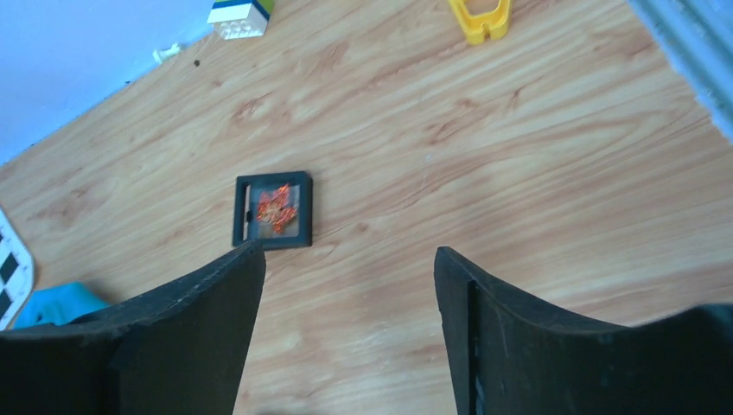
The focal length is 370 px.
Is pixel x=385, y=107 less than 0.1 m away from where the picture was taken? No
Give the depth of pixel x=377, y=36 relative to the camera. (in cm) 37.9 cm
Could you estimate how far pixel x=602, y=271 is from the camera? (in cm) 24.9 cm
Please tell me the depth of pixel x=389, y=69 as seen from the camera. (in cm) 36.3 cm
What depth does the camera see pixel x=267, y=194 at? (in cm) 35.4 cm
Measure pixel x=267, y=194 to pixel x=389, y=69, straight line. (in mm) 170 mm
